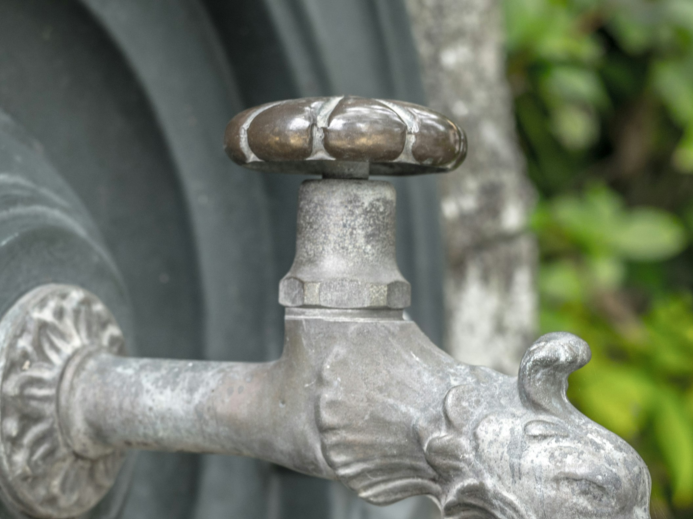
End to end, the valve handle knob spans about 56 mm.
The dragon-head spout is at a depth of 375 mm.
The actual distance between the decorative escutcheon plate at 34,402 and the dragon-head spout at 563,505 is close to 143 mm.
